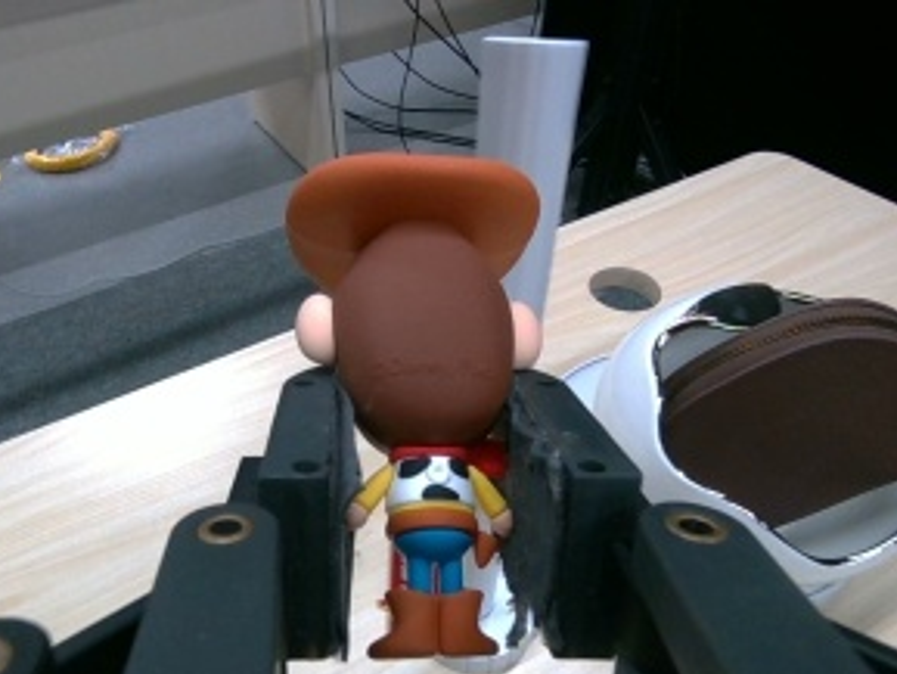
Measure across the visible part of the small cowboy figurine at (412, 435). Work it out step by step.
Physical size ≈ 7.1 cm
Edges: (412, 156), (412, 656)
Apparent size = 656 − 156 = 500 px
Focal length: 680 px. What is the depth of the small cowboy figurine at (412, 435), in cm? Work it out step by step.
Depth = focal length × physical size ÷ apparent size = 680 × 7.1 ÷ 500 = 9.7 cm
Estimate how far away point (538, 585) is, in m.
0.084
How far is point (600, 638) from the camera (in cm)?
8.1
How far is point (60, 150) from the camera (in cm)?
215.5
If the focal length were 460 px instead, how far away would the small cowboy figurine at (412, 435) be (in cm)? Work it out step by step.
Depth = focal length × physical size ÷ apparent size = 460 × 7.1 ÷ 500 = 6.5 cm
